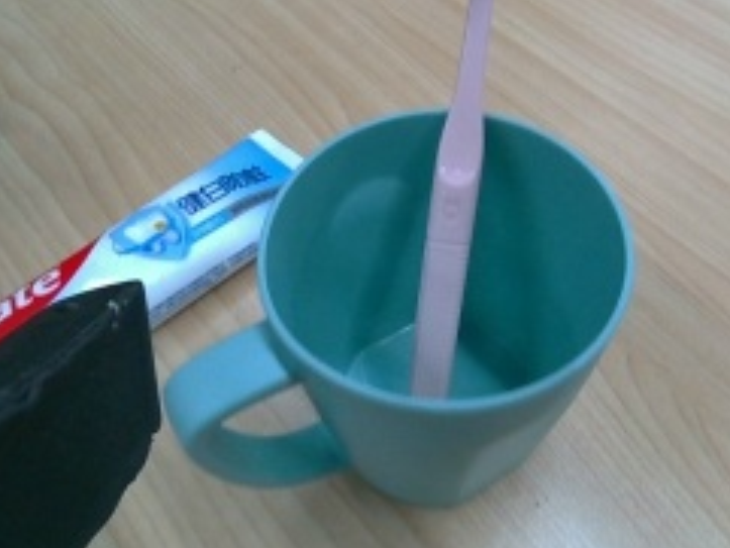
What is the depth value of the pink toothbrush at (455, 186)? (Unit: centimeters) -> Depth: 16.9 centimeters.
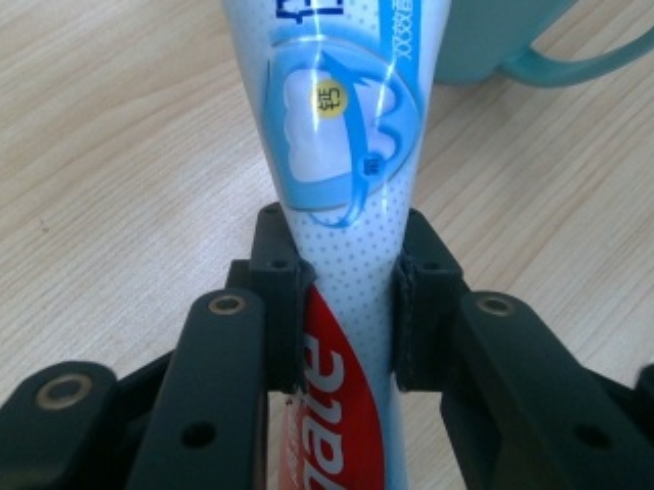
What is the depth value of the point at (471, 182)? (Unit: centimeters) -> Depth: 21.0 centimeters.
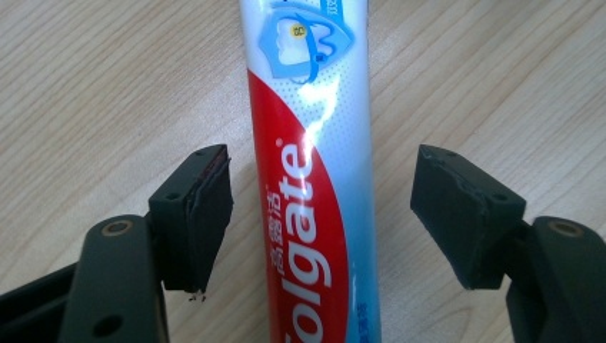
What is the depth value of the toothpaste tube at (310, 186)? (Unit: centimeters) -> Depth: 9.5 centimeters.
